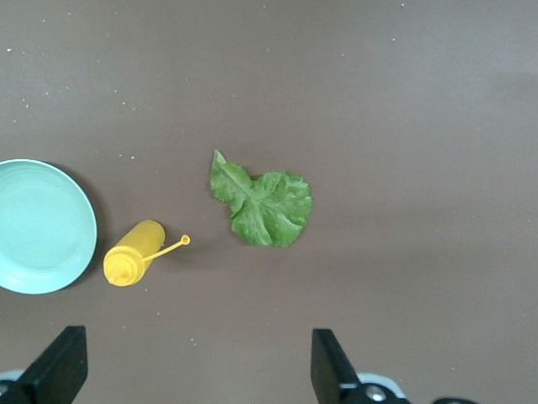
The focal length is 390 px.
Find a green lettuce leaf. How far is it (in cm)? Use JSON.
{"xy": [270, 205], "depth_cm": 55.7}
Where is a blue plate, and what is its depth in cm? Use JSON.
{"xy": [28, 228], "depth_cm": 56.8}
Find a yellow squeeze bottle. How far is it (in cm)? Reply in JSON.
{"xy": [129, 258], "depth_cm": 42.3}
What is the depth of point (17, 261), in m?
0.574
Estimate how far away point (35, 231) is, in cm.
56.9
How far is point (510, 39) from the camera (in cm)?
52.7
